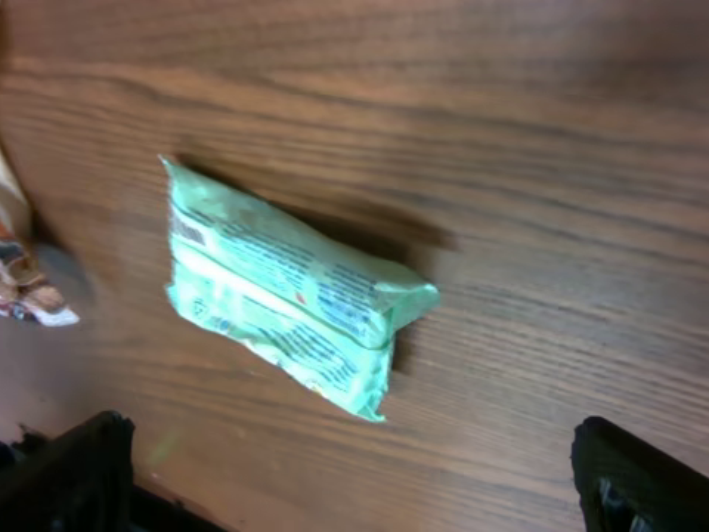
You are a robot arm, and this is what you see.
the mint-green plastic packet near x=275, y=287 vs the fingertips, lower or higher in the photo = higher
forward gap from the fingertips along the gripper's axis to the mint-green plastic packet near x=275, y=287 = 9.7 centimetres
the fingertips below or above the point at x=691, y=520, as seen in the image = above
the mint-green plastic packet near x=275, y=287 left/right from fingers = left by 3.6 centimetres
